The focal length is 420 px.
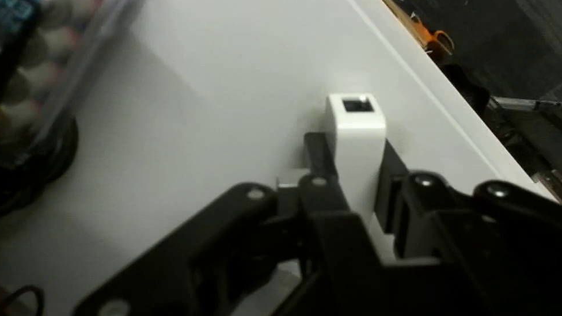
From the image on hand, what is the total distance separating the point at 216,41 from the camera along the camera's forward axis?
0.585 feet

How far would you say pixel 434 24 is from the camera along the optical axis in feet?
6.128

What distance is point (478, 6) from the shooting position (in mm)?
1808

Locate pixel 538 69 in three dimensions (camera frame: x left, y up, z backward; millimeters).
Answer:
(-1144, 392, -1872)

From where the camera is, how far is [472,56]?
189.4 cm

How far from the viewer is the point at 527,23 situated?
1.804 metres

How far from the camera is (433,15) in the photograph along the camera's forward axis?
1.853 metres

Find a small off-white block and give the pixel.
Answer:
[356, 141]

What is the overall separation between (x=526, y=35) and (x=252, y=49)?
79.67 inches

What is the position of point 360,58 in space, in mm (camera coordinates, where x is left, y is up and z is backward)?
(-33, 41, -175)

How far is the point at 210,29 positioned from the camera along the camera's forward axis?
177mm

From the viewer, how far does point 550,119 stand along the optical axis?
1505 mm
